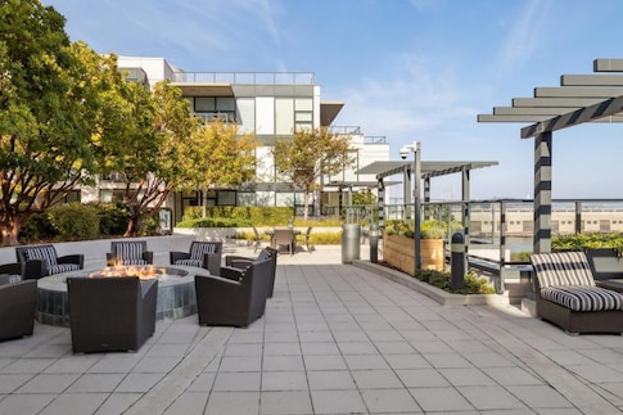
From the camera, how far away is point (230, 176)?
18907mm

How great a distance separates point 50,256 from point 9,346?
12.6 feet

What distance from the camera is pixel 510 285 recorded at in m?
7.19

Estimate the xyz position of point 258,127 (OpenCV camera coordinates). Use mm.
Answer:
(-3468, -5222, 27276)

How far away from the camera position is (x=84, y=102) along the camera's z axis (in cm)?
1006

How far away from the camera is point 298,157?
23048 mm

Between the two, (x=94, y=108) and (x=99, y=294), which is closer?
(x=99, y=294)

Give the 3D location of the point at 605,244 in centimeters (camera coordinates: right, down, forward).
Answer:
(466, 58, 708)

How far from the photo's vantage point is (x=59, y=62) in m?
7.52

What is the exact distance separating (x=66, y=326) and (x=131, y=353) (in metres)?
1.53

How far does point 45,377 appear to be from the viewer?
3.82 m

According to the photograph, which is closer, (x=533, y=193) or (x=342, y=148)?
(x=533, y=193)

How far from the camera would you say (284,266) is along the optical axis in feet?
39.2

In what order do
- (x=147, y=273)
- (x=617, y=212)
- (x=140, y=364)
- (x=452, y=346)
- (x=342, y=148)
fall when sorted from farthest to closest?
(x=342, y=148) > (x=617, y=212) > (x=147, y=273) > (x=452, y=346) > (x=140, y=364)

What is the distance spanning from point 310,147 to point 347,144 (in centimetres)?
220

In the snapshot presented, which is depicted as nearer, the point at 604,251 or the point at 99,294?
the point at 99,294

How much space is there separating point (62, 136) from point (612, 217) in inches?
390

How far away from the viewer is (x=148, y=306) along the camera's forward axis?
475 centimetres

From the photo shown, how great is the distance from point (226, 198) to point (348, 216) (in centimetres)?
1290

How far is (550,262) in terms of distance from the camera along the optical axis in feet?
19.9

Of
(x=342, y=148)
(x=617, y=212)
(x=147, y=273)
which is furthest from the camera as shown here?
(x=342, y=148)

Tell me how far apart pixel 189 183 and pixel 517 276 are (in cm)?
1283

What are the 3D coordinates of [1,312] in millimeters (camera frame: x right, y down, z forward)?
(-3475, 1179, 4614)
